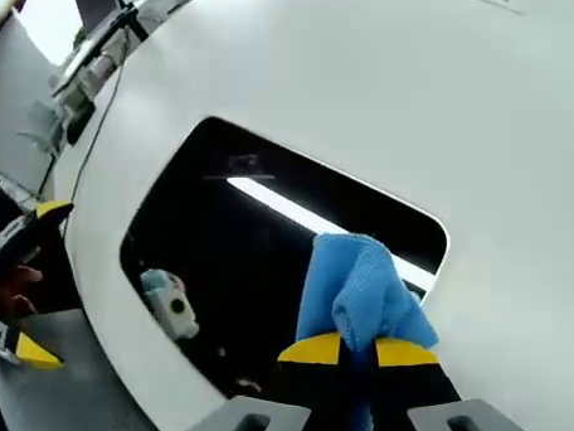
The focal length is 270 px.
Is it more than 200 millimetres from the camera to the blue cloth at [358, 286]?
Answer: no
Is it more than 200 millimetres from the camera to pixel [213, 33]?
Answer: yes
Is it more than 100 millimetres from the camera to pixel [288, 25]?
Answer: yes
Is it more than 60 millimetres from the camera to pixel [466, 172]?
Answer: yes
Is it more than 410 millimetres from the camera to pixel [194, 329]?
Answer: no
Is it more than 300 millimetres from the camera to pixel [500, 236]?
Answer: no
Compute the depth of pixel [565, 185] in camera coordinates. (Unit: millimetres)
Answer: roughly 103 millimetres
